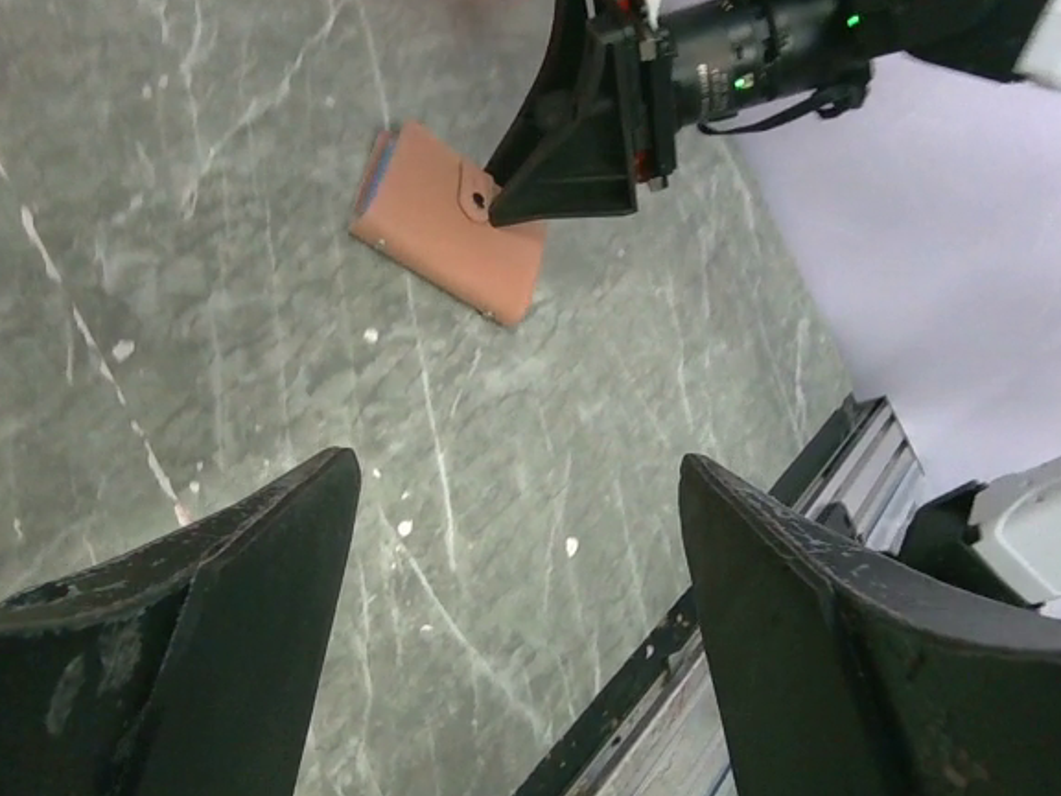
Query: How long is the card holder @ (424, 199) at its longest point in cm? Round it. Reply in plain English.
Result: Taking its longest dimension, the card holder @ (424, 199) measures about 11 cm.
